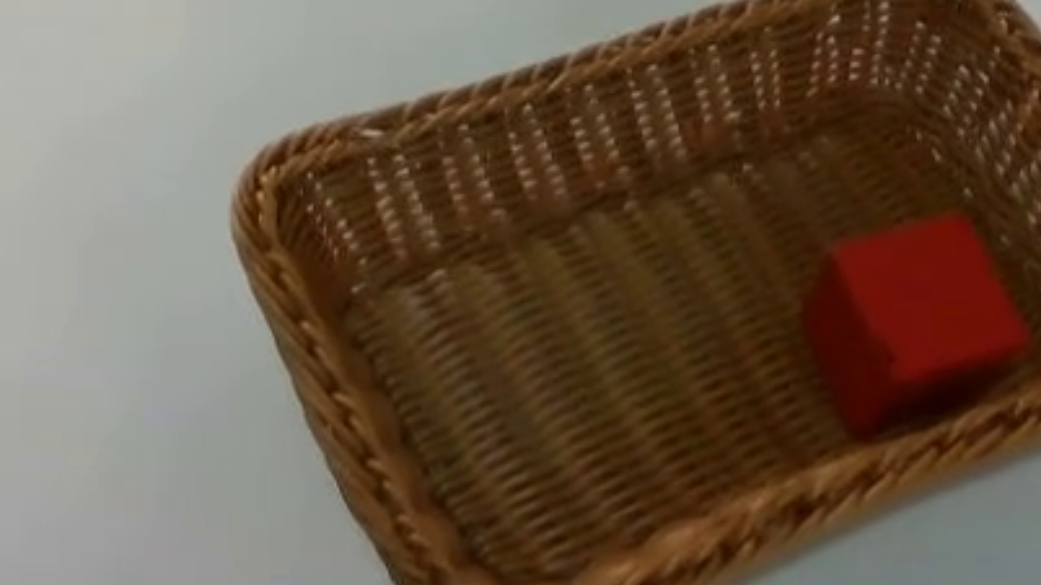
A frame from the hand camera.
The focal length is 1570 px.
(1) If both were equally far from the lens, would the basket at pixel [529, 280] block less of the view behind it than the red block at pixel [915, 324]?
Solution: no
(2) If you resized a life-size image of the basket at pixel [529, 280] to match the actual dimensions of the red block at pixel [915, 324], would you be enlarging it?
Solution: no
